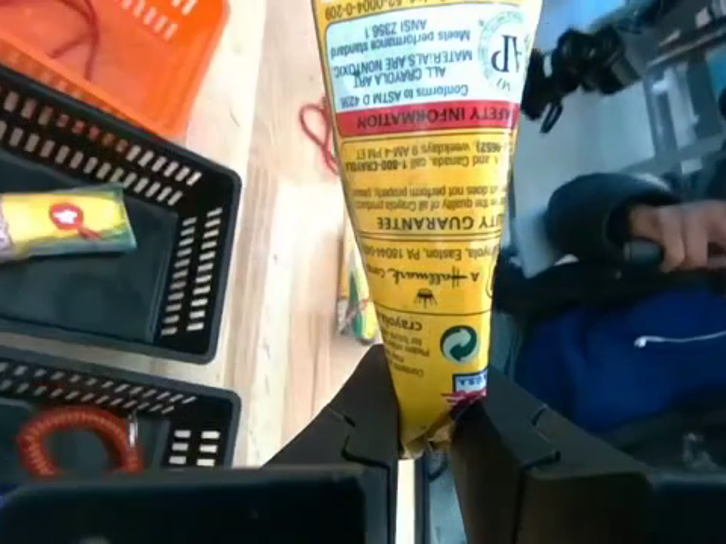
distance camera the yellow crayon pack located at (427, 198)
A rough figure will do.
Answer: 7 cm
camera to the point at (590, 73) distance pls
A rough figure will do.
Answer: 66 cm
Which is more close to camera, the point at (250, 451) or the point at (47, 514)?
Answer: The point at (47, 514)
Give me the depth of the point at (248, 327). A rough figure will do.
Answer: 33 cm
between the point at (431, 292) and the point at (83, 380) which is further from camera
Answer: The point at (83, 380)
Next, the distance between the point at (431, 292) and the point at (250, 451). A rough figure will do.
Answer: 28 cm
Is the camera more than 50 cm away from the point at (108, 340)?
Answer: No
